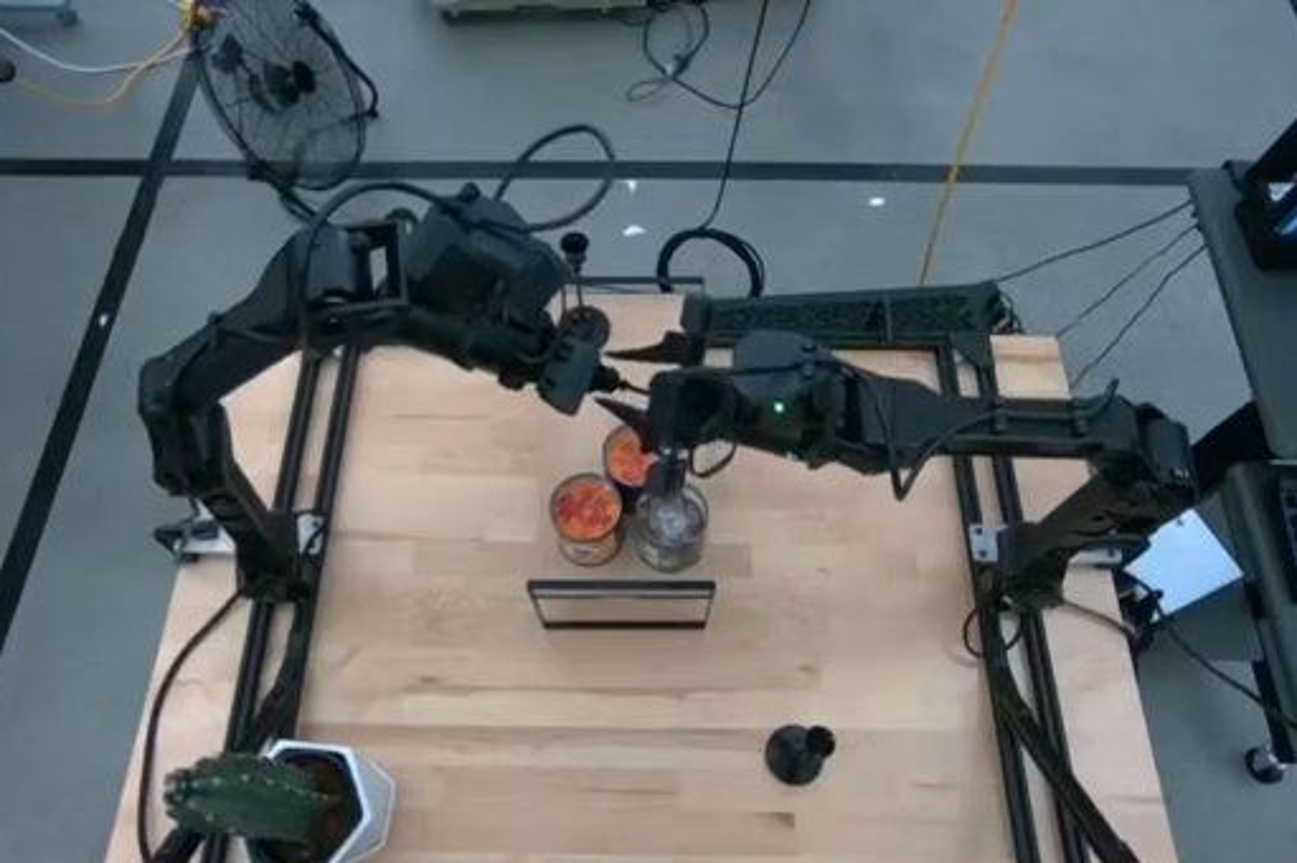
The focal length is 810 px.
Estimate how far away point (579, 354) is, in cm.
59.1
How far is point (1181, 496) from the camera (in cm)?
66.9
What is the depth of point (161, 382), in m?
0.61
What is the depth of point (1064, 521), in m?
0.81
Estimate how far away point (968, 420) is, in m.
0.65
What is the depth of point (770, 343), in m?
0.60
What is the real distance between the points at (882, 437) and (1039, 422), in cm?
12.7
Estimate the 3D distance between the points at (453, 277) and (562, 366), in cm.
10.2
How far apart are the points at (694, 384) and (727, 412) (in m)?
0.05
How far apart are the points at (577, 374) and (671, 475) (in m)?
0.15
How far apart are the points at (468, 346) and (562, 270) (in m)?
0.10
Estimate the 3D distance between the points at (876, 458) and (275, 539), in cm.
65.0
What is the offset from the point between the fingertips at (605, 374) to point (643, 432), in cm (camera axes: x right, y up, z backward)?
3.4, -5.3, 2.4
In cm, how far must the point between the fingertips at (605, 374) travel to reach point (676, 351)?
7.1
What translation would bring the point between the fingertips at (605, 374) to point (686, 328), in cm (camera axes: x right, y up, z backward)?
7.0, 3.4, 4.5
